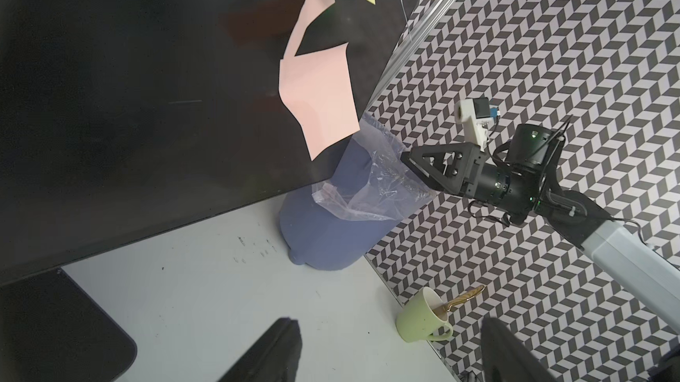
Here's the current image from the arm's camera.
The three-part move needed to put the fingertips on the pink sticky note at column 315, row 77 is 5cm to the left, 6cm up and 16cm forward.
